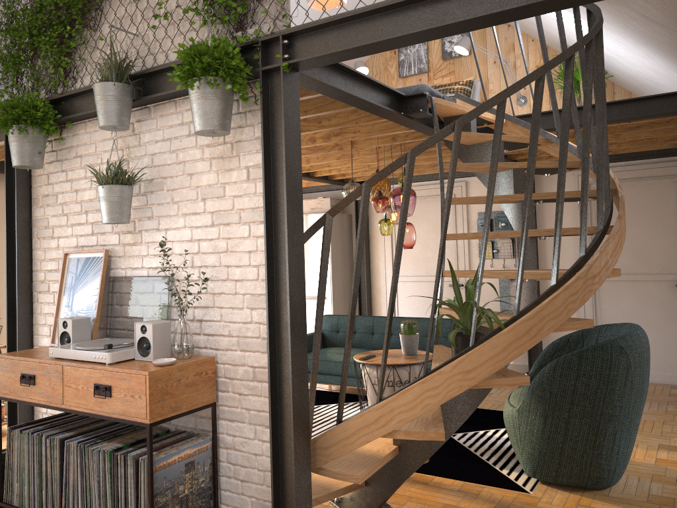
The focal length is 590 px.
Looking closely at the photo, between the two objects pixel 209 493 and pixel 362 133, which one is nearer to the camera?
pixel 209 493

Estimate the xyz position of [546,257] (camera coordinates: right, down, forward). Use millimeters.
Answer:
(2393, 328, 6740)

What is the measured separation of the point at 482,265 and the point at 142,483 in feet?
6.03

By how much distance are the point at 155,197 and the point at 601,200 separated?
7.95 feet

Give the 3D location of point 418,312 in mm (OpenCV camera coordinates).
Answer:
(1028, 1076, 7558)

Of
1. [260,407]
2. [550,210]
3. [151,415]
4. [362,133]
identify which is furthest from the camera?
[550,210]

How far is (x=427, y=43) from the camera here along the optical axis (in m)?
7.49

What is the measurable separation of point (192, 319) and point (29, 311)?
4.90ft

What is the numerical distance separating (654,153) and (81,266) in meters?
5.57

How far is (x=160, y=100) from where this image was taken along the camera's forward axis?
3.27m

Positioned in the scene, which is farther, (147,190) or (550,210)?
(550,210)

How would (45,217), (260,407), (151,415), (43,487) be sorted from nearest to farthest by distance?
(151,415) < (260,407) < (43,487) < (45,217)

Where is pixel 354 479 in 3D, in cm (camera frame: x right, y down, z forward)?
(7, 118, 275)

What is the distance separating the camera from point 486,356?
102 inches

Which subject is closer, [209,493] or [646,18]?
[209,493]

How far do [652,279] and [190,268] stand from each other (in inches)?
200

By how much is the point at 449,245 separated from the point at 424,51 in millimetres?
2507

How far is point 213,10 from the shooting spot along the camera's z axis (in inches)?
114

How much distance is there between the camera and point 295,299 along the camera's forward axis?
271 cm

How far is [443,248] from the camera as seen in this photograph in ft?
8.83

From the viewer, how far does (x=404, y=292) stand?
766cm

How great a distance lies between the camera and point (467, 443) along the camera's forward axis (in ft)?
14.5

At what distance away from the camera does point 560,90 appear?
6.65 m
